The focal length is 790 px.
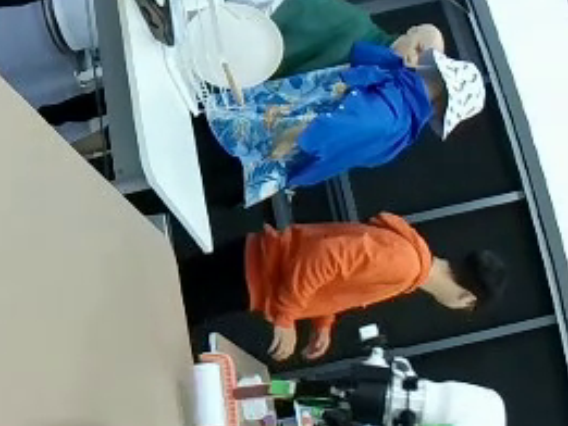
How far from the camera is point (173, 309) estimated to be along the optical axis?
4.021ft

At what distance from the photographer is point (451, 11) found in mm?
4149

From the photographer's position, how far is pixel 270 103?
2.296 m

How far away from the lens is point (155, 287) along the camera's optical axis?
1.145 m

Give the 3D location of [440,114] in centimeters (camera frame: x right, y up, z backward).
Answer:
(46.9, 29.2, -231.4)

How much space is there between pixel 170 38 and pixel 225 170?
71.3cm

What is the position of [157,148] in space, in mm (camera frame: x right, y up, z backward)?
(-245, 126, -1531)

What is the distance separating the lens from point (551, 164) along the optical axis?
3773 mm

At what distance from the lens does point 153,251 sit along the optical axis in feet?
3.927

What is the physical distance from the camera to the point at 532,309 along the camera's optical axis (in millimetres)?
3832

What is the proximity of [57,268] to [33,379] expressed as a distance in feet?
0.493

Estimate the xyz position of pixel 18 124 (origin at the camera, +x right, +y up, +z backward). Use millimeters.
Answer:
(-255, 86, -732)

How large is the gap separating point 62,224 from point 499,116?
354.3cm

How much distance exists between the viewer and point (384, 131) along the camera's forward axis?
2.201 meters

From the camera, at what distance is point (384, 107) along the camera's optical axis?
2.197 m
